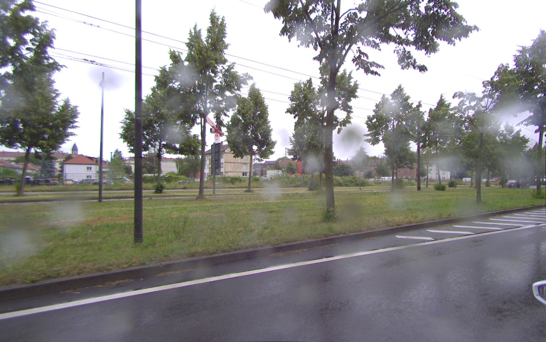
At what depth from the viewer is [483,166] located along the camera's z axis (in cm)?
7286

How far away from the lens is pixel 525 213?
11724mm

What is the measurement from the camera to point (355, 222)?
8075 millimetres

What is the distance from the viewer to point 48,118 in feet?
44.1

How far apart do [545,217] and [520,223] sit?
2.57 meters

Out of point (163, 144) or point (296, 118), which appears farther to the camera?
point (163, 144)

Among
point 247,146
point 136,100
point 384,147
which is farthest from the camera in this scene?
point 384,147

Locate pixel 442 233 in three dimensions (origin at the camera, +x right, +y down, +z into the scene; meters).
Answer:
(4.60, 1.60, 7.72)

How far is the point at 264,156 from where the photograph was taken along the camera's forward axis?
3186 cm

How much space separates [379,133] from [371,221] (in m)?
22.8

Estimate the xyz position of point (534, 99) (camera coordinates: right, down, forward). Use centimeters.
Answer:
(1655, -452, 1784)

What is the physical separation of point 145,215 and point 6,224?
386cm

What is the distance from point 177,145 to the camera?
28.3 meters

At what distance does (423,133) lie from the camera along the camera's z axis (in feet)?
112

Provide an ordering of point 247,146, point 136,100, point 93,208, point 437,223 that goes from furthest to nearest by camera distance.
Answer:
point 247,146, point 93,208, point 437,223, point 136,100

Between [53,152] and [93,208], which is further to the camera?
[53,152]

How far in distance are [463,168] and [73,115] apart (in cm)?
7729

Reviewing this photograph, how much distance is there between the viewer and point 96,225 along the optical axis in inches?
323

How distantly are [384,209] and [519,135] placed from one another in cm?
4724

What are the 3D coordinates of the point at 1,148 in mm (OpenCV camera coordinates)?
(-20779, -1791, 21283)

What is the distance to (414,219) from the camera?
8559 mm

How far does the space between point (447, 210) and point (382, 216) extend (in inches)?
130

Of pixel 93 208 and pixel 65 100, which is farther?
pixel 65 100
